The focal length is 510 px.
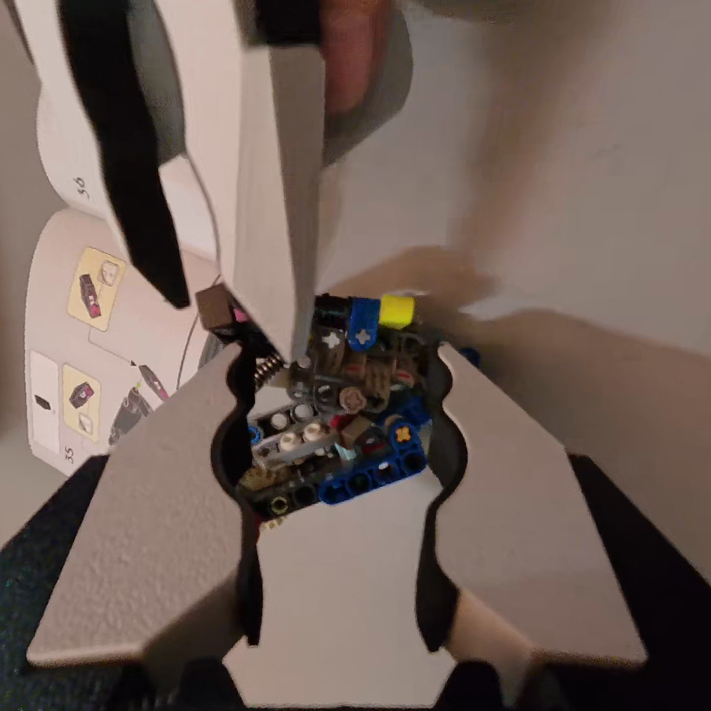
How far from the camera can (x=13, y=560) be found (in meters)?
0.070

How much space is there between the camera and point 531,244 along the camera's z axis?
173mm

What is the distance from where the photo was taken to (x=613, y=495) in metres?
0.085

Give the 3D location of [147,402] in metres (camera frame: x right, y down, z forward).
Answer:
(-0.094, 0.022, 0.225)

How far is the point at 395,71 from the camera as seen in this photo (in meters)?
0.121

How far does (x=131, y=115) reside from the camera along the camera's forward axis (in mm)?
129

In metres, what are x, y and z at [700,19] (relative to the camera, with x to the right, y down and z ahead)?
(0.095, -0.091, 0.154)

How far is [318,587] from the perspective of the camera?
211mm

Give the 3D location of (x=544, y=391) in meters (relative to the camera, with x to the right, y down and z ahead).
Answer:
(0.063, 0.013, 0.173)

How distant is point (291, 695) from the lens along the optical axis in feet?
0.719

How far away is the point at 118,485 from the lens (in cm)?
8.4

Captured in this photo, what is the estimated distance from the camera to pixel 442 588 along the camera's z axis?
2.73 inches

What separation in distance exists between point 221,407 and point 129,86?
0.269 ft
